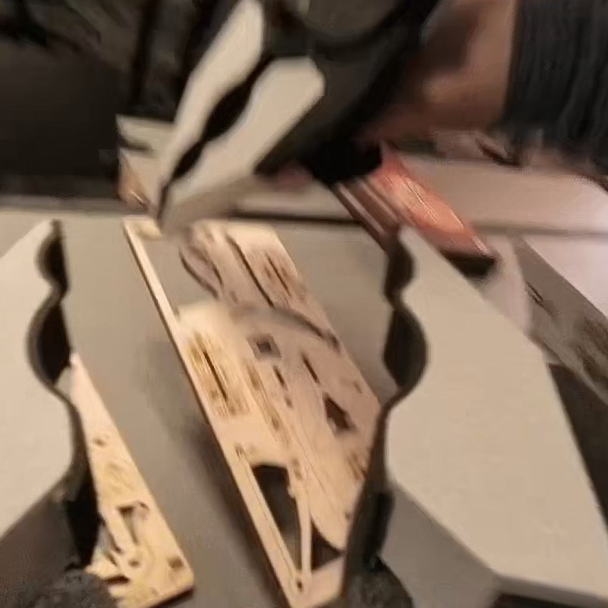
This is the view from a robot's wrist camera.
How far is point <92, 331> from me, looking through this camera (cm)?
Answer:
26 centimeters
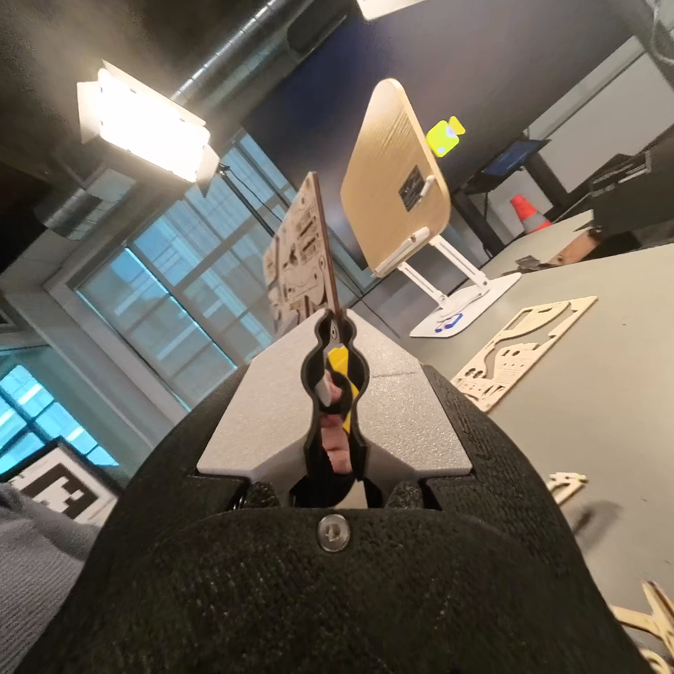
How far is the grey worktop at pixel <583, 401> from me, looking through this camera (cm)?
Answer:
19 centimeters
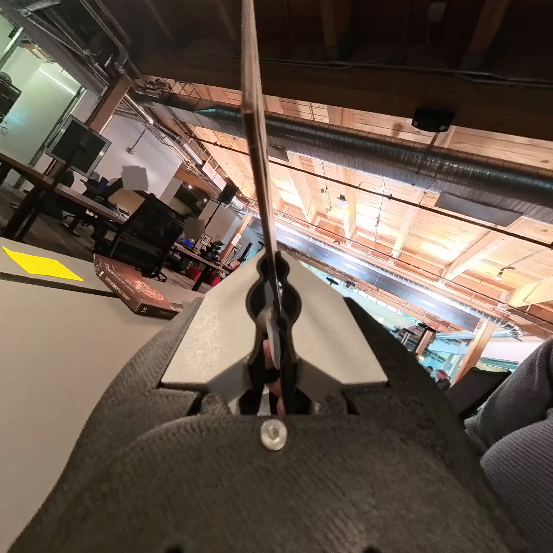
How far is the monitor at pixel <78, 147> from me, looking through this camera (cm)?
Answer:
156 centimeters
